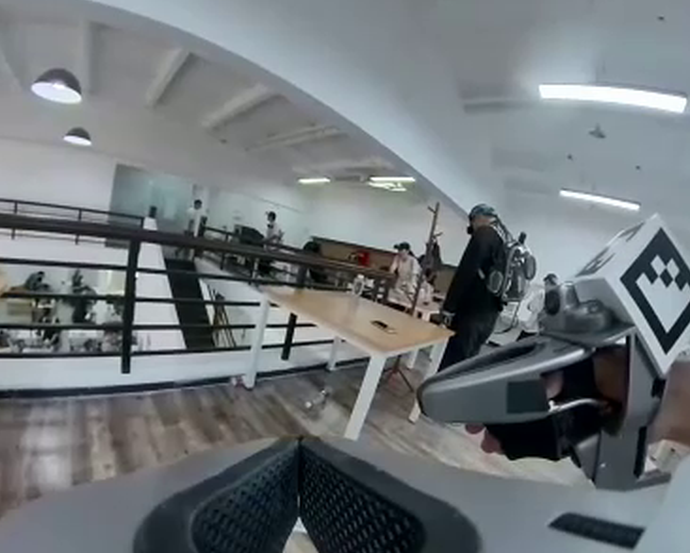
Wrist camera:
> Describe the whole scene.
This is an upper level of a bright indoor space with white walls, wood-look flooring and a dark railing overlooking a lower floor. A light wooden table with white legs stands near the railing, and a person in black with a backpack stands beside it. Other people are in the background, and a hand holds a grey gripper device with a black-and-white marker on the right.
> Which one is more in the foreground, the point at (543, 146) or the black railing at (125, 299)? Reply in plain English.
The black railing at (125, 299), by the look of it.
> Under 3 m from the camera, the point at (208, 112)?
No
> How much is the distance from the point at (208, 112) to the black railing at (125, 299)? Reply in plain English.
Just about 5.86 m.
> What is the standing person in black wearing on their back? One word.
Backpack
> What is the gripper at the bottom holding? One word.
Nothing
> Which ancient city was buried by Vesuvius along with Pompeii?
Herculaneum
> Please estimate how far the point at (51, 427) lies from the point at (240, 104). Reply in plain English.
Approximately 5.67 m.
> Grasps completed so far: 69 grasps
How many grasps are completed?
69 grasps have been completed so far.
